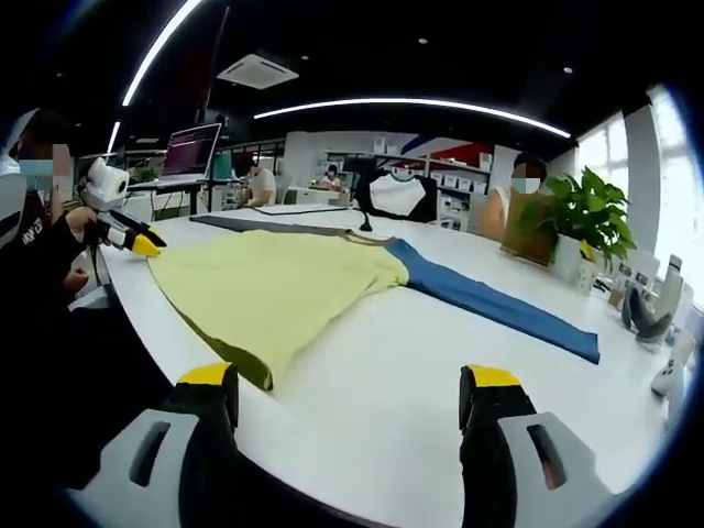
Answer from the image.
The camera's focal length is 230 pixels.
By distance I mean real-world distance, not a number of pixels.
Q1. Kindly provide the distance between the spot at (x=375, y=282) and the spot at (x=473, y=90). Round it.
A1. 403 centimeters

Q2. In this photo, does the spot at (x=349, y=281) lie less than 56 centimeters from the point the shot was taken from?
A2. Yes

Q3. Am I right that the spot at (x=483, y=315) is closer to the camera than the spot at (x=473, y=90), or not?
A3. Yes

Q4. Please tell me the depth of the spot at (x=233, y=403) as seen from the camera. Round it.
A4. 8 centimeters

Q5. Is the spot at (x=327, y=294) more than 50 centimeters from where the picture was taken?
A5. No

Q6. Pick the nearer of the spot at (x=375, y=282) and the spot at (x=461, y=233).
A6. The spot at (x=375, y=282)

